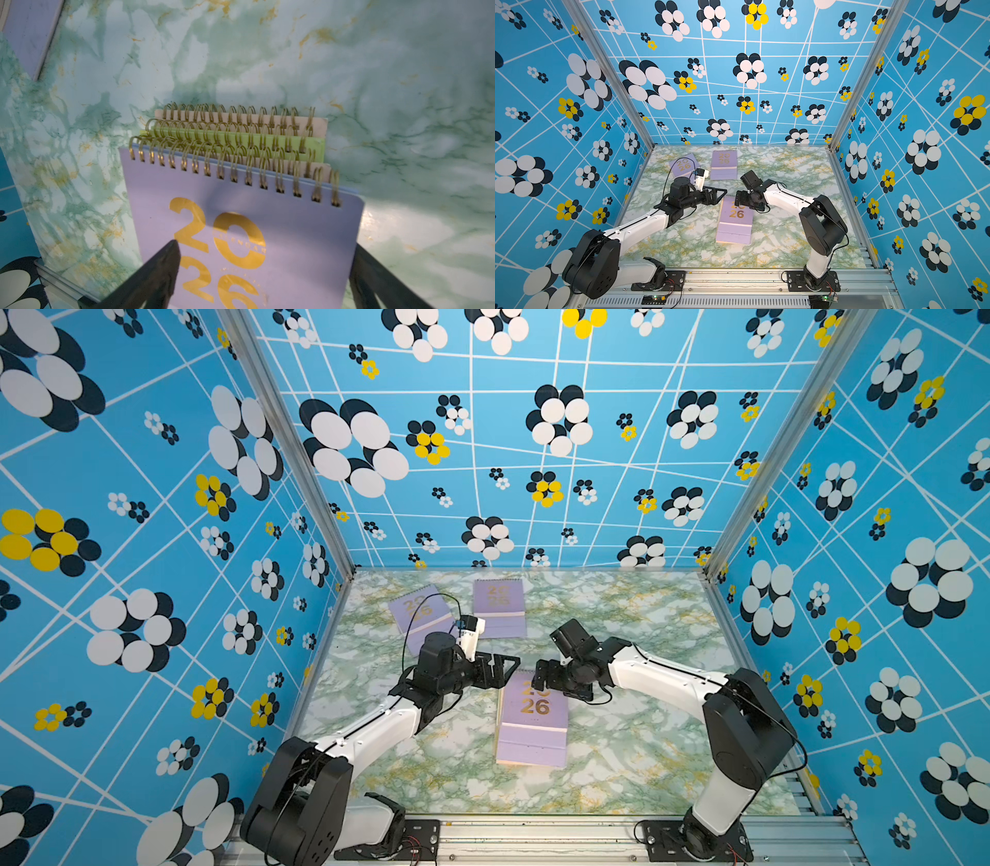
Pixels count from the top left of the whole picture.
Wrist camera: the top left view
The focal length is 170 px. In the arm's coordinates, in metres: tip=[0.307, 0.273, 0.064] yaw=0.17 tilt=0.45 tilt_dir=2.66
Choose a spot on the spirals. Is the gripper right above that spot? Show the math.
Spirals: pixel (233, 170)
Where the gripper would land: (259, 247)
Error right in the image ≈ -0.013 m
Error up in the image ≈ 0.041 m
Image right, in the arm's axes = (cos(yaw), sin(yaw)) = (cos(0.17), sin(0.17)) = (0.986, 0.169)
Image up, in the arm's axes = (-sin(yaw), cos(yaw)) = (-0.169, 0.986)
Move = error right · image right + error up · image up = -0.013 · (0.986, 0.169) + 0.041 · (-0.169, 0.986) = (-0.020, 0.038) m
Target = tip + move = (0.307, 0.273) + (-0.020, 0.038) = (0.287, 0.311) m
Length of the move = √((-0.020)² + 0.038²) = 0.043 m
Lined up (within 0.02 m)? 0.043 ≥ 0.02, so no
